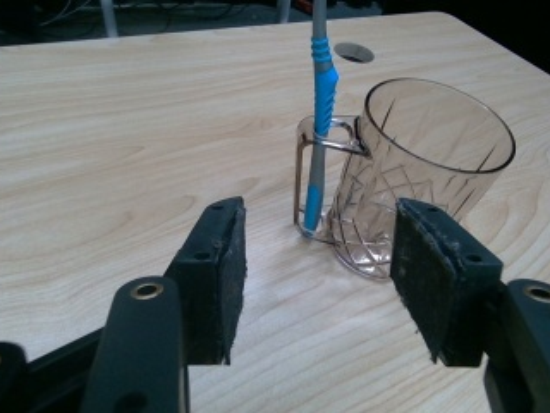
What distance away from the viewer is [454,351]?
75 mm

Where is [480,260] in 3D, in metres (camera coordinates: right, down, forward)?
(0.040, 0.011, 0.072)

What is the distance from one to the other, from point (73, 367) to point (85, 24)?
6.410 feet

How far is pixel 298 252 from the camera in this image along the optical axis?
24.3cm

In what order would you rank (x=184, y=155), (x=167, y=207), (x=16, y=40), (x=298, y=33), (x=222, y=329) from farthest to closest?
(x=16, y=40), (x=298, y=33), (x=184, y=155), (x=167, y=207), (x=222, y=329)

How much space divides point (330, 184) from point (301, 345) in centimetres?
12.8

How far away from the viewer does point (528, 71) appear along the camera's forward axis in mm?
483

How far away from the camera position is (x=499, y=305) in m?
0.07

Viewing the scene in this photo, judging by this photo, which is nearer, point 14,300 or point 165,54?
point 14,300

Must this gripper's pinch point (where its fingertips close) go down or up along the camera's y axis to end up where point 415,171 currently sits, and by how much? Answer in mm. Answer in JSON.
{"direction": "up", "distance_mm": 23}

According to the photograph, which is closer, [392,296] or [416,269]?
[416,269]

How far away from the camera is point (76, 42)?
36.9cm

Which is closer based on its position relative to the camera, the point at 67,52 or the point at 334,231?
the point at 334,231

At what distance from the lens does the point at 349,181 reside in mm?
205

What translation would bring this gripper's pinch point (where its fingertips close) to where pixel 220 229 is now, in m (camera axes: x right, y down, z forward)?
(-0.025, -0.001, -0.027)

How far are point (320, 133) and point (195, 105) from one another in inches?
7.05

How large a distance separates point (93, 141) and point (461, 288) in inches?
11.04

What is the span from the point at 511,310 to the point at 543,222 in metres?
0.29

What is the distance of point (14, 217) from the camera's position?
230 mm

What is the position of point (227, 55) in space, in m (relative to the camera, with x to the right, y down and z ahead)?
(-0.050, -0.159, 0.394)

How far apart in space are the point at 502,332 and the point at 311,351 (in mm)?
147

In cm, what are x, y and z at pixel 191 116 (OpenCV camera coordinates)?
(-7.1, -7.7, 32.0)

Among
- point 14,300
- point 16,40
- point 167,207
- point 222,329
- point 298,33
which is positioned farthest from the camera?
point 16,40

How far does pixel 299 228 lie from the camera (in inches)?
9.26

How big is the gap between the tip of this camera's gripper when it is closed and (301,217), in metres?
0.14

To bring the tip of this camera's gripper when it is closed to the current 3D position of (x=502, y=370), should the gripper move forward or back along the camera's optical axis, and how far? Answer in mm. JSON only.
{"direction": "back", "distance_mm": 47}

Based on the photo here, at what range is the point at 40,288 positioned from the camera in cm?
20.3
